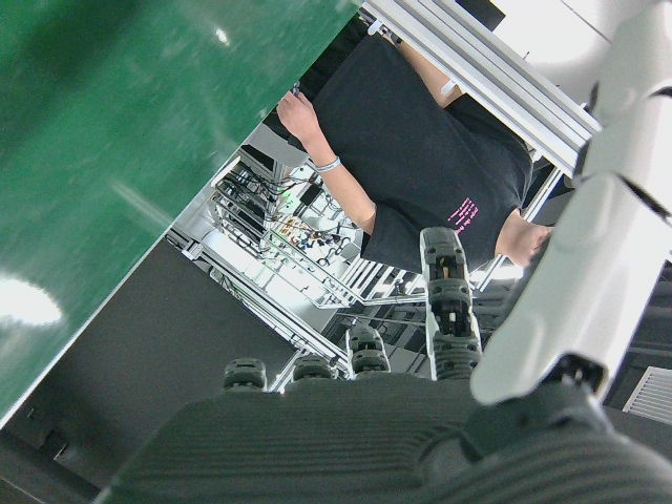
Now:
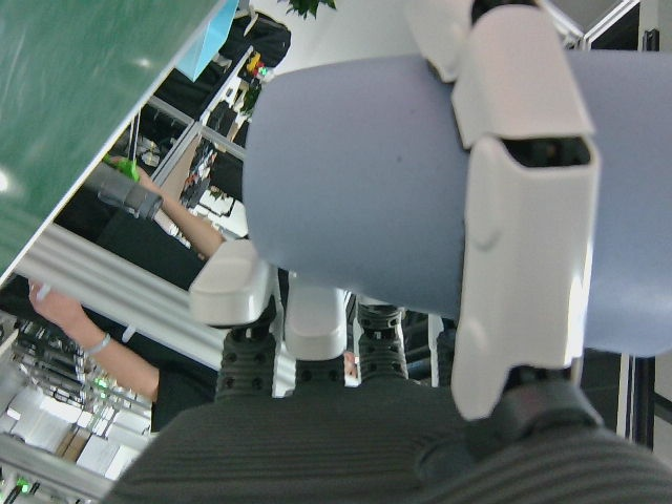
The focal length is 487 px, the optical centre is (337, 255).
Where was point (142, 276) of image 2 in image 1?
[478, 26]
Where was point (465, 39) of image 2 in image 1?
moved
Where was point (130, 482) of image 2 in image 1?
on the gripper
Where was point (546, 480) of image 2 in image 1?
on the gripper
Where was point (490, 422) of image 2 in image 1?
on the gripper
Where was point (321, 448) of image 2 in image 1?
on the gripper
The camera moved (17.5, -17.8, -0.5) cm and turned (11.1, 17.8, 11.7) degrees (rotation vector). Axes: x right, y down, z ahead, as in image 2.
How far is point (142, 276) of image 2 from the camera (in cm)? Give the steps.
Match in image 1: (478, 26)
Lens distortion: small
Without the rotation = (478, 26) rotated by (-11.1, -17.8, -11.7) degrees = (284, 131)
Parallax in y = 131 - 276 = -145 px
Pixels from centre = 131 - 255 = -124 px
Depth = (focal length · move down - pixels from centre · move ahead) / parallax = (487 · (-17.8) - (-124) · (-0.5)) / (-145) = (-8668.6 - 62) / (-145) = -8730.6 / (-145) = 60.2 cm
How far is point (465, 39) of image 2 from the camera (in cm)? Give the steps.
Match in image 1: it moved, so can't triangulate
Depth by eye ≈ 9.7 cm
